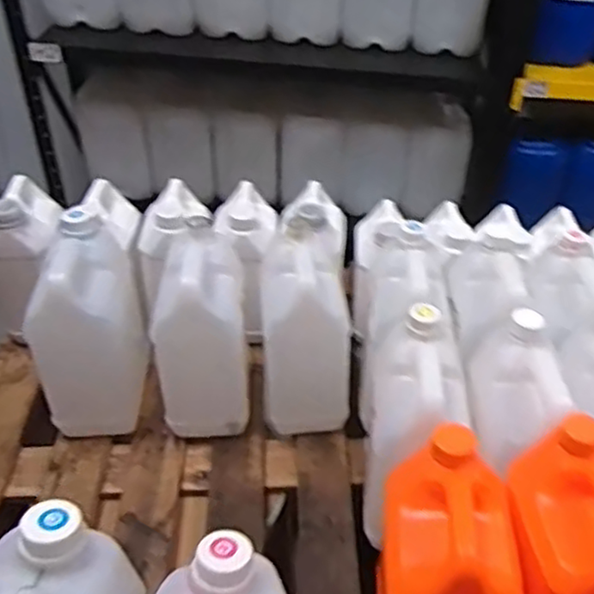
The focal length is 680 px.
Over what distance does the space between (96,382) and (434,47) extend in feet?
5.983

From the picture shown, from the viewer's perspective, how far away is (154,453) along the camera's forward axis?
107.3cm

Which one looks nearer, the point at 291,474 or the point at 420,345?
the point at 420,345

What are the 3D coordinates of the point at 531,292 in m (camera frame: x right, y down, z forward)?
(0.375, -0.008, 1.061)

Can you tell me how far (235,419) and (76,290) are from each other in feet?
1.001

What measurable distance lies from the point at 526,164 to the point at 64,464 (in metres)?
2.033

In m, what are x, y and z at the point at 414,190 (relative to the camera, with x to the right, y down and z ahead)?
(0.461, -0.411, 2.668)

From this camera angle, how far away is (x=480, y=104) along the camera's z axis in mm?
2506

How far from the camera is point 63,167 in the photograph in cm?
255.4

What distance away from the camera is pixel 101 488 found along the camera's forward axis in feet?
3.384

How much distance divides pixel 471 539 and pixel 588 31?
2124 millimetres

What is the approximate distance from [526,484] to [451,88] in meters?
2.059

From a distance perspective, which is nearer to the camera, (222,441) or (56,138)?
(222,441)

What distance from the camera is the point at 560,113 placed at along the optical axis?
7.892 feet

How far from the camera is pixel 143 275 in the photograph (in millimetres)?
1161

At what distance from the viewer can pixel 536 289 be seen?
106.1cm

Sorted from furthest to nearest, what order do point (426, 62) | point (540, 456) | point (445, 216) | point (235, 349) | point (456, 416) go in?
point (426, 62) > point (445, 216) > point (235, 349) > point (456, 416) > point (540, 456)

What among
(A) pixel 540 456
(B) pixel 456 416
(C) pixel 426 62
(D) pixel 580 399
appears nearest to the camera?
(A) pixel 540 456

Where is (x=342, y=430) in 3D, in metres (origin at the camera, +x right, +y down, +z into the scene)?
(0.074, 0.215, 1.087)

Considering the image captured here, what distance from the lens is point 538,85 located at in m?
2.308

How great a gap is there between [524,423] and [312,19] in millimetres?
1923

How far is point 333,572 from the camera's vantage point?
0.871 metres

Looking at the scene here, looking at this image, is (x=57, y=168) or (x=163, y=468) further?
(x=57, y=168)
